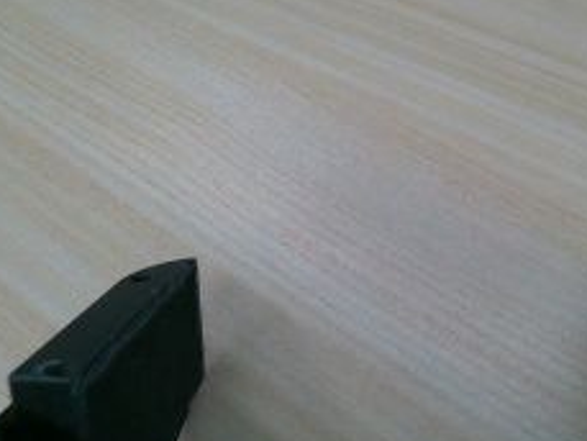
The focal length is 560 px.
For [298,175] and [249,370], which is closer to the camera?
[249,370]

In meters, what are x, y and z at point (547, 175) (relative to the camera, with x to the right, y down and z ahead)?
(0.058, -0.010, 0.122)

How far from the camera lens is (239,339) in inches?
4.35

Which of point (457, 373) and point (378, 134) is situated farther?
point (378, 134)

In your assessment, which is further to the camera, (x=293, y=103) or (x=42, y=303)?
(x=293, y=103)

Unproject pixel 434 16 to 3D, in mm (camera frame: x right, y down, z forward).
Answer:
(39, -56, 152)

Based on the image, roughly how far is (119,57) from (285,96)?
4.6 cm

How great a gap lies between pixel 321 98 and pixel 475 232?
0.168 ft

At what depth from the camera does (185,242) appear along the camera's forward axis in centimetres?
12.3

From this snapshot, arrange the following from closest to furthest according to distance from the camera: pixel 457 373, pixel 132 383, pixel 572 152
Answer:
pixel 132 383, pixel 457 373, pixel 572 152

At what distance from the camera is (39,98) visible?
0.489ft

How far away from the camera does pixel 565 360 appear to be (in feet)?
0.329

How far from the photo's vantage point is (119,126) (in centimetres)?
14.2

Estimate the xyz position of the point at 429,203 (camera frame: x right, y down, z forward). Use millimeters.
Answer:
(30, -4, 121)

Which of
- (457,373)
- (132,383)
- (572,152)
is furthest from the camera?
(572,152)

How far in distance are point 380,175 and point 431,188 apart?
12mm

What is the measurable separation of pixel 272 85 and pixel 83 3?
0.208 feet

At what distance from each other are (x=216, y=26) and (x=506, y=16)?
79 millimetres

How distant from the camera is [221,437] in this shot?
0.101 meters

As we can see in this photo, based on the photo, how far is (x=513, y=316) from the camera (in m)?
0.106

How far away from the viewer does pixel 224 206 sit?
0.127 m

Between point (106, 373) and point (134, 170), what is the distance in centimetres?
7.7

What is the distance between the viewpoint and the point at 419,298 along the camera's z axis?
0.362ft
